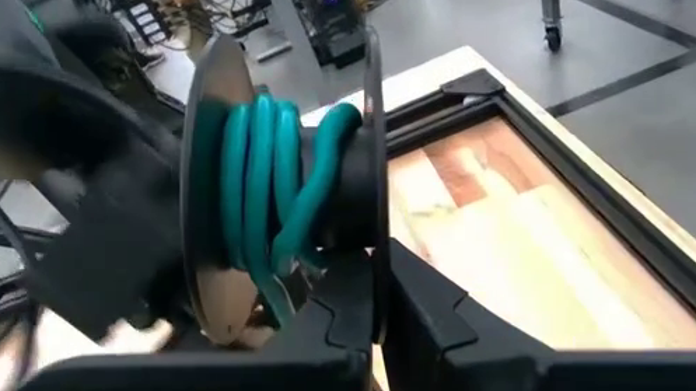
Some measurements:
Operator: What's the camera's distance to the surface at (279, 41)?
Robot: About 121.3 in.
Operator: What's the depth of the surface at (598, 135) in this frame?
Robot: About 61.5 in.
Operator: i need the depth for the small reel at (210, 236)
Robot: About 3.8 in.
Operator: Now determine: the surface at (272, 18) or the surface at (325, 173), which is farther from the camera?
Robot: The surface at (272, 18).
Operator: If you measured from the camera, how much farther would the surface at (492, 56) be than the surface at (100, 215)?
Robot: About 80.0 in.
